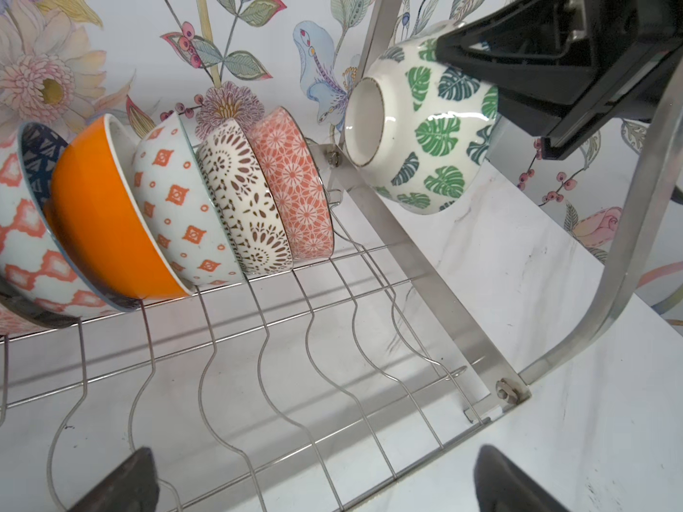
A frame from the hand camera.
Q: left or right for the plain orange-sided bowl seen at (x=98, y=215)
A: Left
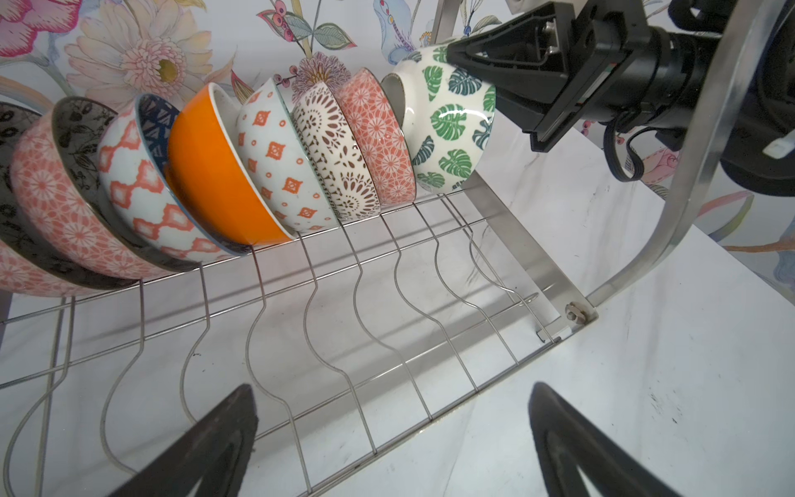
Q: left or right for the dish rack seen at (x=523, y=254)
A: Right
